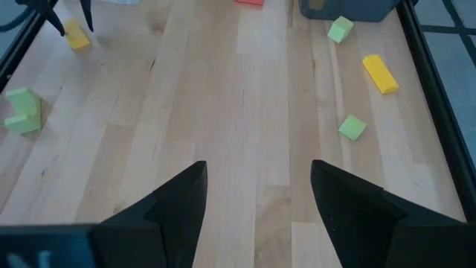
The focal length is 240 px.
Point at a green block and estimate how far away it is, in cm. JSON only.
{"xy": [352, 126], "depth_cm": 37.3}
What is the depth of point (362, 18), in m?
0.487
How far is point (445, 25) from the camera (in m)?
1.585
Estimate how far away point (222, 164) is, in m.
0.354
